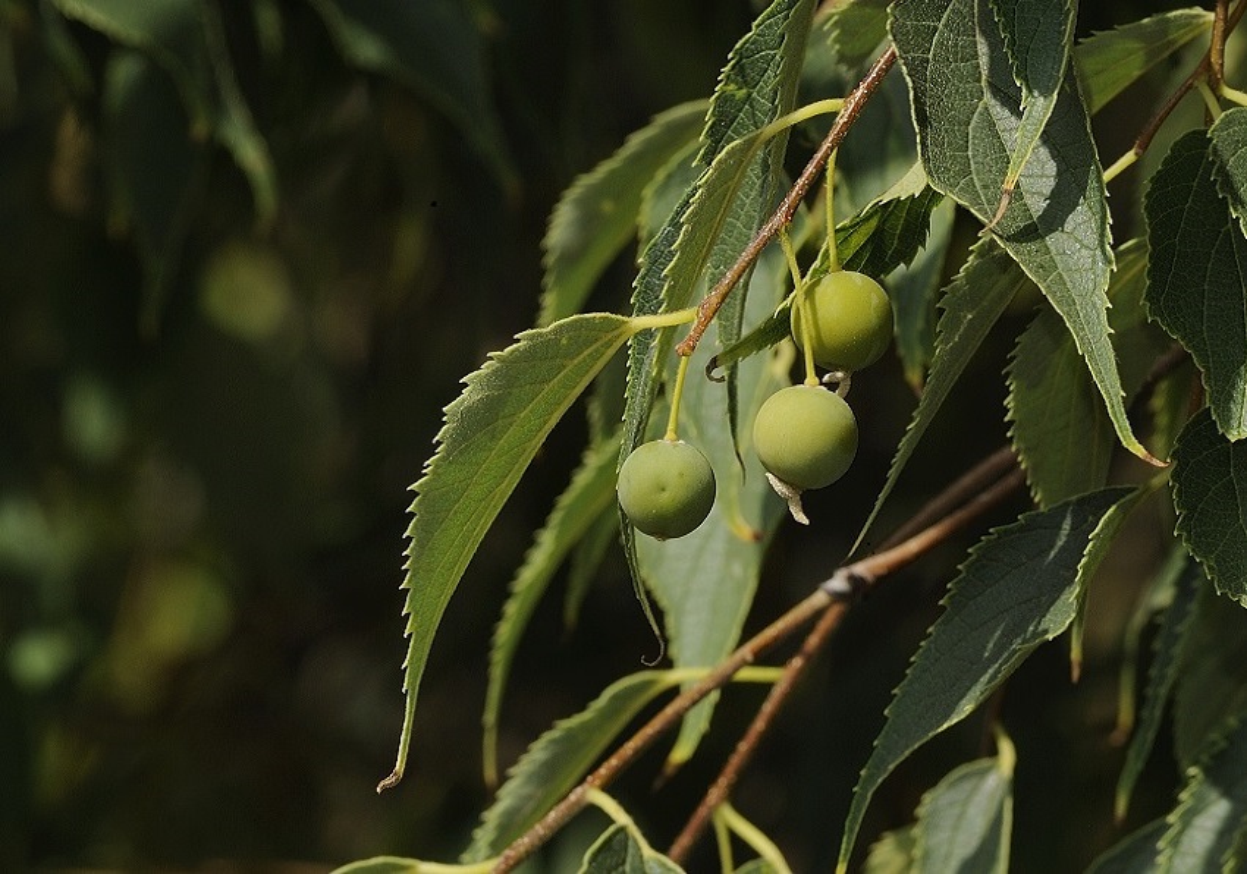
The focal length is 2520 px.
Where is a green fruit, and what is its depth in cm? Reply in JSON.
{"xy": [806, 436], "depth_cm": 22.4}
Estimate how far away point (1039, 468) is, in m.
0.274
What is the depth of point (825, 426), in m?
0.224
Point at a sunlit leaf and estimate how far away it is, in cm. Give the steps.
Position in the image: (490, 468)
Endpoints: (385, 785), (569, 318)
Apparent size = sqrt((569 - 385)^2 + (785 - 318)^2) = 502 px
Real size: about 4.7 cm
Distance = focal length * real size / apparent size = 2520 * 4.7 / 502 = 23.6 cm
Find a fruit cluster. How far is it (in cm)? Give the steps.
Position in the image: (779, 423)
Endpoints: (641, 531), (891, 308)
Apparent size = sqrt((891 - 641)^2 + (531 - 308)^2) = 335 px
Real size: about 3.0 cm
Distance = focal length * real size / apparent size = 2520 * 3.0 / 335 = 22.6 cm
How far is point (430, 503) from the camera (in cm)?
23.4
